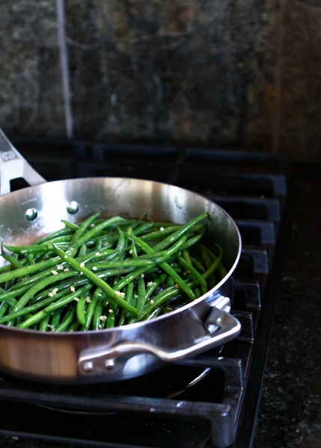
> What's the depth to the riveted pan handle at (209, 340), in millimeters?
817
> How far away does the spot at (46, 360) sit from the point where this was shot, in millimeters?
828
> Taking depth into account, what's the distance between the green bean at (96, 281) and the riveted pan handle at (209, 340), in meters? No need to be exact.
0.16
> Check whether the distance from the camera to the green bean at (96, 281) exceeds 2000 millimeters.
No.
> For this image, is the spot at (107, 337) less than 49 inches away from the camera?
Yes.
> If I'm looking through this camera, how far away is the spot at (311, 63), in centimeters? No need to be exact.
124
